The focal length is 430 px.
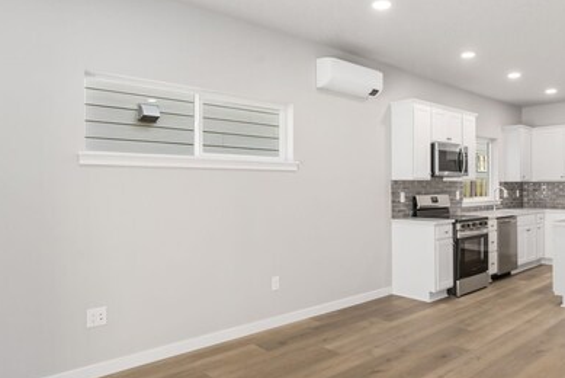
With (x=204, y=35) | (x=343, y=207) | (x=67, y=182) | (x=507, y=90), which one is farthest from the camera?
(x=507, y=90)

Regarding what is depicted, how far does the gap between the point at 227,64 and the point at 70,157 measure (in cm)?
140

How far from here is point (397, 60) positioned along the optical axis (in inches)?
186

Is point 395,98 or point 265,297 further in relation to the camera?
point 395,98

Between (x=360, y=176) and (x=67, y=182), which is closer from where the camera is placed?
(x=67, y=182)

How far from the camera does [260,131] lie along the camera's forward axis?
13.1ft

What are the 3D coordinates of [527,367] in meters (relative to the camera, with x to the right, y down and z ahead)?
(1.71, 1.24, 2.81)

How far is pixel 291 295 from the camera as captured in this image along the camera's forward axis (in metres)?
4.03

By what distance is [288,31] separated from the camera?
156 inches

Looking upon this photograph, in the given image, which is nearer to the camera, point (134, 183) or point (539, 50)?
point (134, 183)

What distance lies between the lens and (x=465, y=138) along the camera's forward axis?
17.8 ft

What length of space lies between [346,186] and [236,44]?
1781mm

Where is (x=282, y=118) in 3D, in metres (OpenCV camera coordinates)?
(0.02, -0.67, 4.12)

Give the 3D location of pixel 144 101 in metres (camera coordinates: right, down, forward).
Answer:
(-1.01, -0.66, 3.38)

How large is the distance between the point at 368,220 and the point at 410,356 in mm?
1812

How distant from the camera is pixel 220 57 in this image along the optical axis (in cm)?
363

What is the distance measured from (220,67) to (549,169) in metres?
5.69

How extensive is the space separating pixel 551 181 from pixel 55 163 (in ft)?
22.5

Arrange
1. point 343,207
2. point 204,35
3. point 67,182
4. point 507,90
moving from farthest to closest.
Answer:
1. point 507,90
2. point 343,207
3. point 204,35
4. point 67,182

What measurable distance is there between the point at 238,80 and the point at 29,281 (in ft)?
6.79

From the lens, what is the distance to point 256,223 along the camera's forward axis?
381 cm

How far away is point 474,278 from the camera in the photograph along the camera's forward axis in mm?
4882

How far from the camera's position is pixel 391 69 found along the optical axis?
4.97 metres
